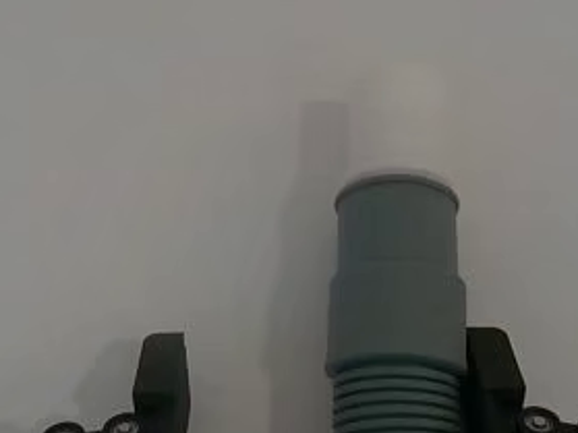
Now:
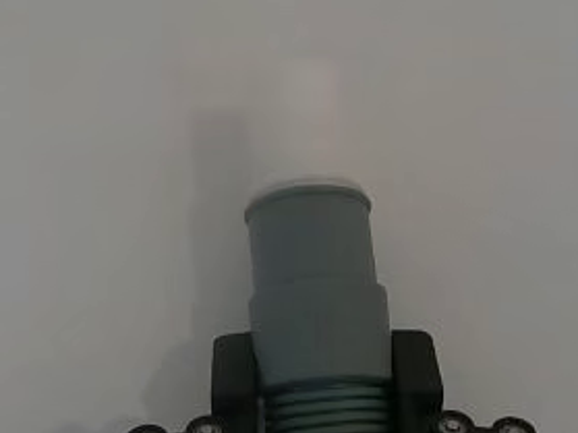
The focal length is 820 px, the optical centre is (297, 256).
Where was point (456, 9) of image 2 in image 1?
[455, 10]
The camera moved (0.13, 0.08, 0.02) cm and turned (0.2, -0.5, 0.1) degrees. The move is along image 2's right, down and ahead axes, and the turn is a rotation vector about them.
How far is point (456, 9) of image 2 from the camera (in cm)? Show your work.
Same point in image 1: (455, 10)
Lens distortion: small
Without the rotation = (455, 10) rotated by (-0.2, 0.5, -0.1) degrees = (462, 12)
Parallax in x = 462 - 456 = 6 px, too small to triangulate
Estimated depth ~ 19.8 cm
